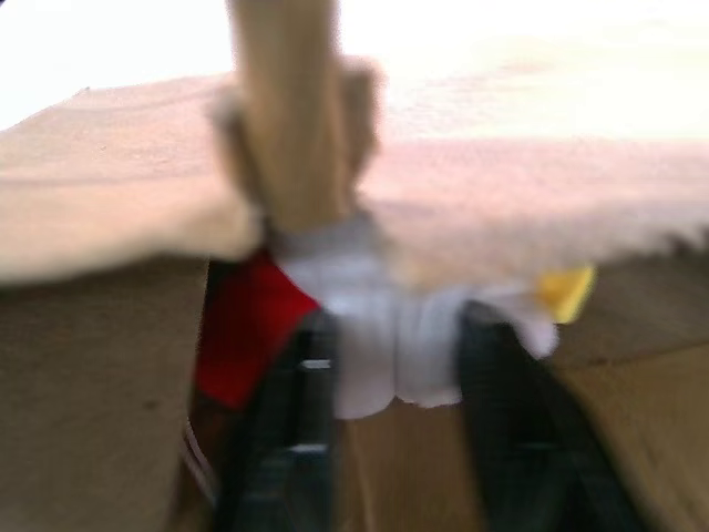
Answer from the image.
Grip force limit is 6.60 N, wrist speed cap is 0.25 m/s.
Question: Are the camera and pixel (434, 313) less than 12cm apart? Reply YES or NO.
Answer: YES

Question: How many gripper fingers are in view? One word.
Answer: Two

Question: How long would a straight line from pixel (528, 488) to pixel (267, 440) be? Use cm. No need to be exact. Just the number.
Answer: 4

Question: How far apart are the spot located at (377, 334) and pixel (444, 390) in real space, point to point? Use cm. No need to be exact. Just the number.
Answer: 3

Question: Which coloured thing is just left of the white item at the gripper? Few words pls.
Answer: a red object

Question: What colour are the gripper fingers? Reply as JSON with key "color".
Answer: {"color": "black"}

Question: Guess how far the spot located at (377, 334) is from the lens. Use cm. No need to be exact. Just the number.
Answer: 10

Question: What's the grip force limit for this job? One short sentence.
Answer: The grip force limit is 6.60 N.

